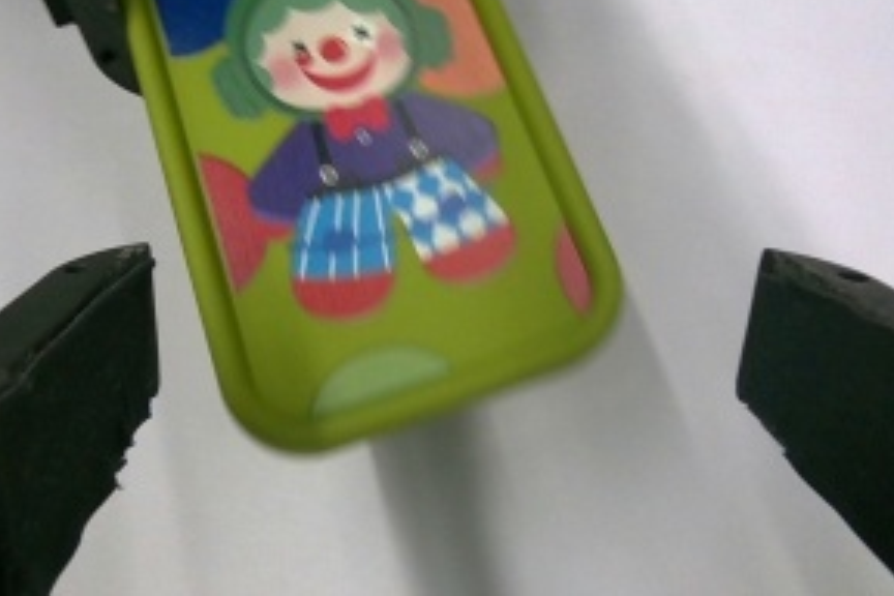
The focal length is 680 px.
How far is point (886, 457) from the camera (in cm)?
7.1
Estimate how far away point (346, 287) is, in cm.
12.2
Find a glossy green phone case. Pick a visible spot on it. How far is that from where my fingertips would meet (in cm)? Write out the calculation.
Where the fingertips would meet: pixel (435, 263), depth ≈ 11.2 cm
Glossy green phone case: pixel (408, 271), depth ≈ 12.3 cm
Ahead = object depth - fingertip depth = 12.3 - 11.2 = 1.1 cm
Right of the fingertips ≈ -0.4 cm
Down from the fingertips ≈ 0.2 cm
Straight-line distance = √(ahead² + right² + down²) = √(1.1² + (-0.4)² + 0.2²) = 1.2 cm
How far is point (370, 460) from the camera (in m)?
0.17
